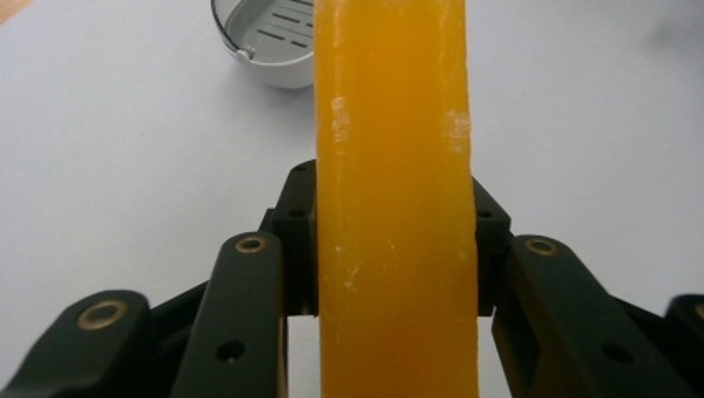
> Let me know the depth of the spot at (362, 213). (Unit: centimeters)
roughly 7.5 centimeters
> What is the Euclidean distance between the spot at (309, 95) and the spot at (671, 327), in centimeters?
roughly 23.6 centimeters
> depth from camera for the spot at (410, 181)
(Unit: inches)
roughly 3.0 inches
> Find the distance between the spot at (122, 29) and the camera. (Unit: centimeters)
roughly 27.9 centimeters
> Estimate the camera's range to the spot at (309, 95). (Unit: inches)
roughly 10.2 inches
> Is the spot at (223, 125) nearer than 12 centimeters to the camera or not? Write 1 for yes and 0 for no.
0
